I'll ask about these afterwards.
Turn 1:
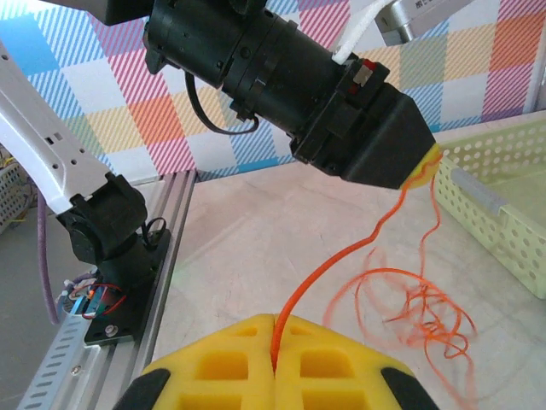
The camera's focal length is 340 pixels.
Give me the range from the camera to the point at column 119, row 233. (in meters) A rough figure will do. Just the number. 0.38
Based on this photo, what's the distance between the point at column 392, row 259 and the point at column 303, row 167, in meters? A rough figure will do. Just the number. 0.28
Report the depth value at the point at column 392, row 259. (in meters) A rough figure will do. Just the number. 0.40
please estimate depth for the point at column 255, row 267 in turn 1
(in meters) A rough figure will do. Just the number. 0.44
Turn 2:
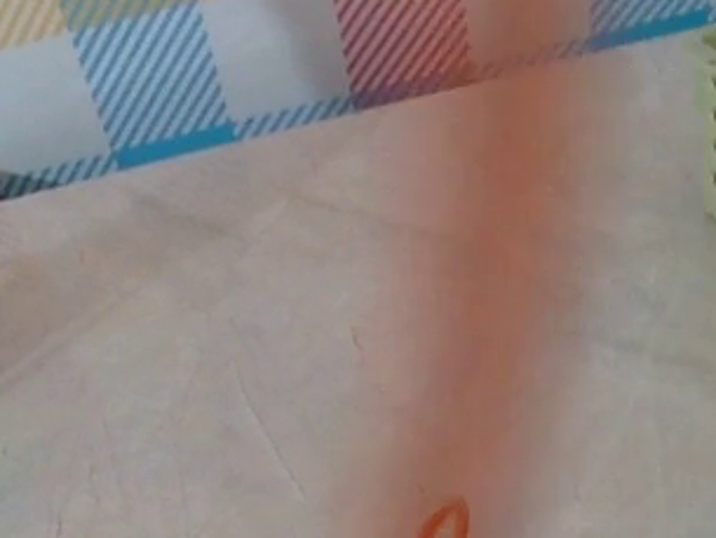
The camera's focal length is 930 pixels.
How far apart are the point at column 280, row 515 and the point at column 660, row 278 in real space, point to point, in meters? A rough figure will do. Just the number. 0.19
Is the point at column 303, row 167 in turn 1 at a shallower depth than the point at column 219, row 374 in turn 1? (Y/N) N
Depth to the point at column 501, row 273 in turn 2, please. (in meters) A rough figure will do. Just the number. 0.42
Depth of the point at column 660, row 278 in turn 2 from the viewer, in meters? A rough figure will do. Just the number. 0.40
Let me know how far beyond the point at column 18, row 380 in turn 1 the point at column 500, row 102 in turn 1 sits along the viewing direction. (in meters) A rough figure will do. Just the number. 0.31
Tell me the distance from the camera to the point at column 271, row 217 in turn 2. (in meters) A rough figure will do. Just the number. 0.50
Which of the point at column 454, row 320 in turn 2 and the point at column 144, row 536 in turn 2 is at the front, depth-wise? point at column 144, row 536 in turn 2
